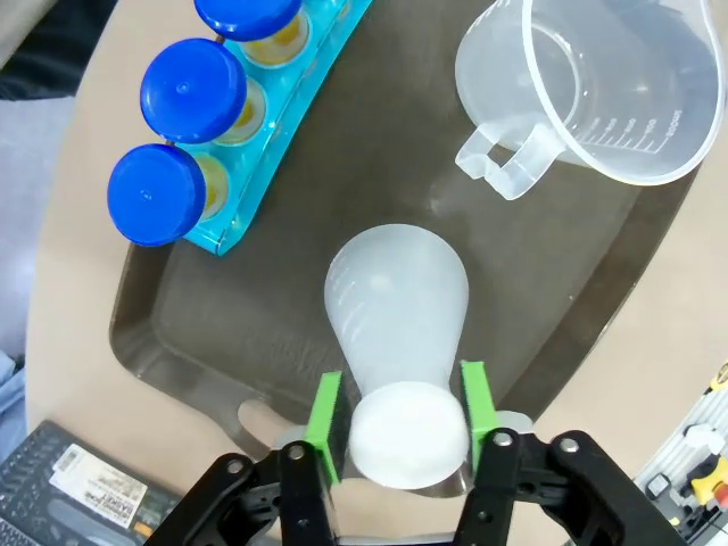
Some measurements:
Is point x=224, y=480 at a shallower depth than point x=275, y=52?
Yep

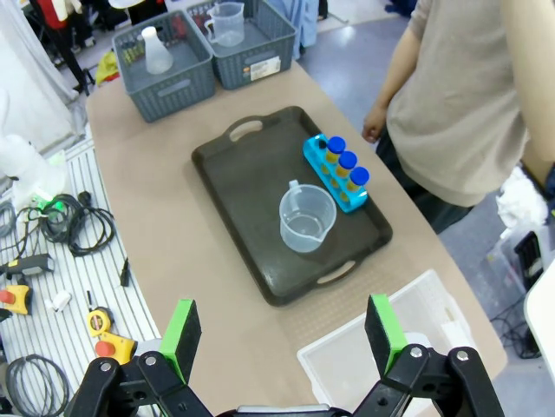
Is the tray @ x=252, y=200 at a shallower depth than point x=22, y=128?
Yep

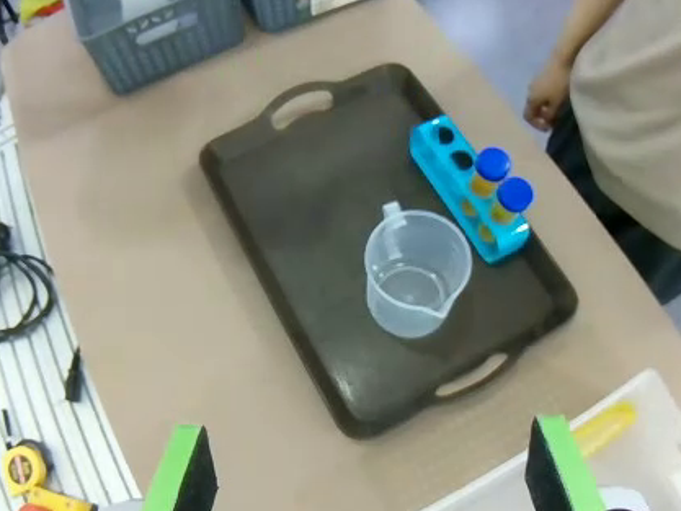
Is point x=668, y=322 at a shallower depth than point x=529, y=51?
Yep

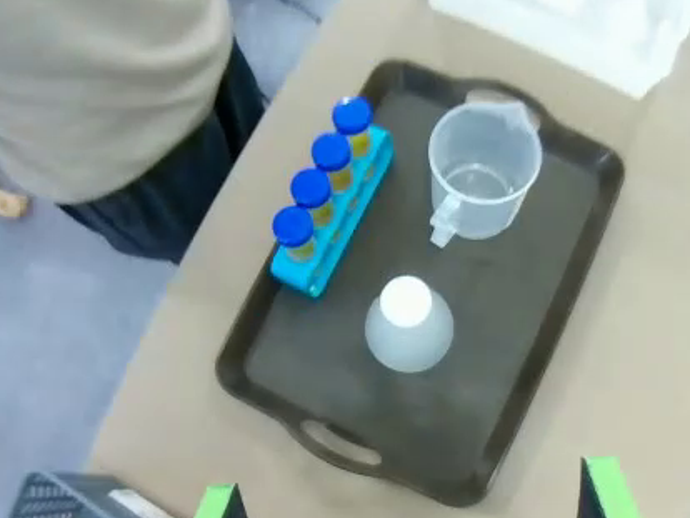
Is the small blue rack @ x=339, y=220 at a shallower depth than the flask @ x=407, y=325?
Nope

